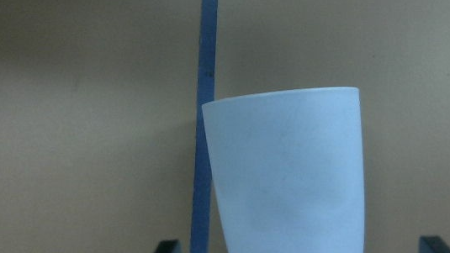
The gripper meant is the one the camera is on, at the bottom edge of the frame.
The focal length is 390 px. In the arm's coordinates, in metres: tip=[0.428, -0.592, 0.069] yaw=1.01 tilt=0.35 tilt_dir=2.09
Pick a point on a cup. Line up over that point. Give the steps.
Cup: at (288, 198)
Spot straight below the gripper: (292, 244)
Error right in the image ≈ -0.002 m
Error up in the image ≈ 0.019 m
Image right, in the arm's axes = (cos(yaw), sin(yaw)) = (cos(1.01), sin(1.01)) = (0.532, 0.847)
Image up, in the arm's axes = (-sin(yaw), cos(yaw)) = (-0.847, 0.532)
Move = error right × image right + error up × image up = -0.002 × (0.532, 0.847) + 0.019 × (-0.847, 0.532) = (-0.017, 0.008) m
New position = tip + move = (0.428, -0.592) + (-0.017, 0.008) = (0.411, -0.584) m
Distance to move = √((-0.017)² + 0.008²) = 0.019 m
Already lined up (within 0.02 m)? 0.019 < 0.02, so yes
